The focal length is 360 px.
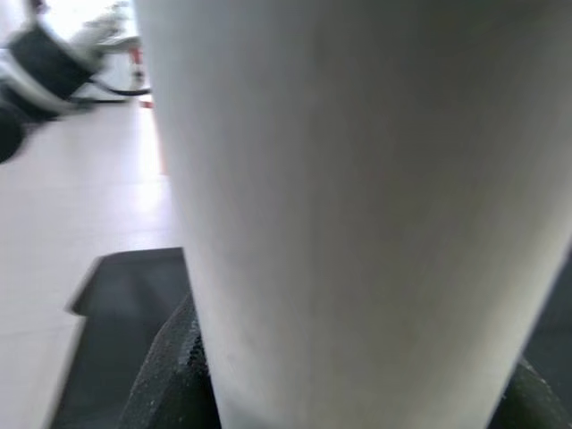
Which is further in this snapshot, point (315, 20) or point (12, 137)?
point (12, 137)

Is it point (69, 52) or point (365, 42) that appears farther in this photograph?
point (69, 52)

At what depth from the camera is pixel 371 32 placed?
3.8 cm

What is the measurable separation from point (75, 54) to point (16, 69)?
54 mm

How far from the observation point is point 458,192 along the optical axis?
0.143ft

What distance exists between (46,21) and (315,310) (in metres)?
0.345

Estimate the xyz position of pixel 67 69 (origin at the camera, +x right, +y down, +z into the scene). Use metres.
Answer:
(-0.183, -0.118, 0.298)

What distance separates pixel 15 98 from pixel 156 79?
33.3 centimetres

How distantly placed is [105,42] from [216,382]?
0.302 metres

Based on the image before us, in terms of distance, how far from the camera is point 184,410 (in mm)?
60

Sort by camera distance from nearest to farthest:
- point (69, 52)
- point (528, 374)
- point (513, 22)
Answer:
point (513, 22) < point (528, 374) < point (69, 52)

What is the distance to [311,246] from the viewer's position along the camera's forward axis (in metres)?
0.048

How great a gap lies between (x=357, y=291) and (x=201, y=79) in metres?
0.035

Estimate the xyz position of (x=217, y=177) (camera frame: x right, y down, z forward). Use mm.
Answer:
(-9, -5, 49)

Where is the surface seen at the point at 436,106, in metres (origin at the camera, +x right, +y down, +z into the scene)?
(0.017, -0.012, 0.040)

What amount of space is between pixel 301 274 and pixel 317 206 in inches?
0.42

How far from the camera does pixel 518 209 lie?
4.6 cm

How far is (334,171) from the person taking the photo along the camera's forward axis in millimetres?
44

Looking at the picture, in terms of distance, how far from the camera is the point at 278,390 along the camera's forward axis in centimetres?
6.1

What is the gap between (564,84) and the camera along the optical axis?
41 millimetres

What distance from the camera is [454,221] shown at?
4.5 centimetres

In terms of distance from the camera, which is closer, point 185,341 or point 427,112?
point 427,112

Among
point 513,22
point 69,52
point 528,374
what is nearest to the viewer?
point 513,22
